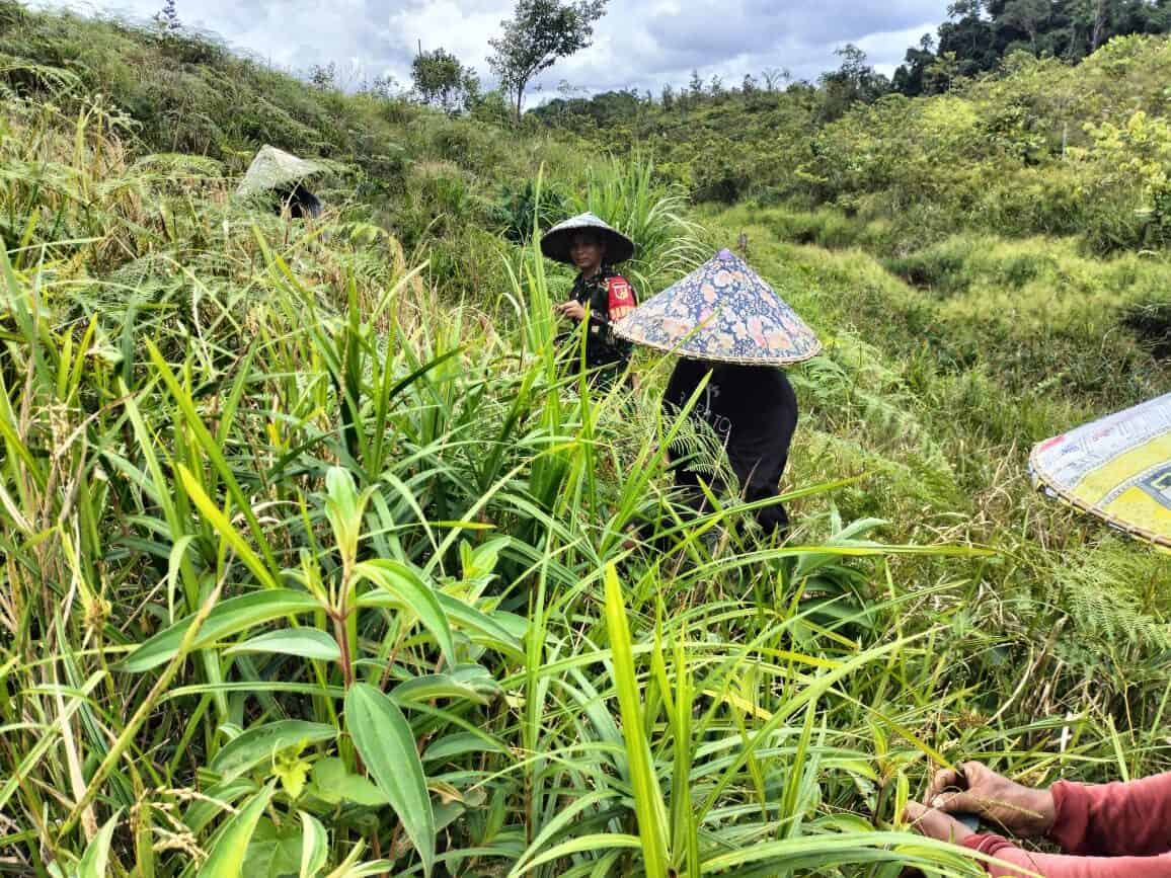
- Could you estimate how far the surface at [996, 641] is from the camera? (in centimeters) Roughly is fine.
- 238 cm
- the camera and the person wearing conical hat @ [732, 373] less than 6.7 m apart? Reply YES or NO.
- YES
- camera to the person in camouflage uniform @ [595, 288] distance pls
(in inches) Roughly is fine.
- 155 in
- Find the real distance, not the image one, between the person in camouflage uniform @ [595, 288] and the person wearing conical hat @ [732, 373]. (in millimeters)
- 1201 mm
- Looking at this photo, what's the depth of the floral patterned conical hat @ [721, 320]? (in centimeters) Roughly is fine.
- 270 cm
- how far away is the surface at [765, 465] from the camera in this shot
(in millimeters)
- 2793 mm
